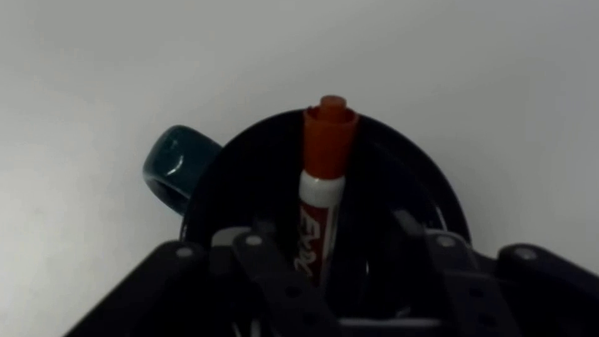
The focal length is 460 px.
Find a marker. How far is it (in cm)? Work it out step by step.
Pixel: (330, 120)
Edges: (299, 185), (342, 193)
Size in the image = √((342 - 299)² + (193 - 185)²) = 44 px
Actual size ≈ 1.6 cm
Distance from the camera = focal length × actual size / size in the image = 460 × 1.6 / 44 = 16.7 cm
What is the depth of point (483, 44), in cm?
29.1
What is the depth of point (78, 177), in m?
0.256
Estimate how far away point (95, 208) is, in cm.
25.2
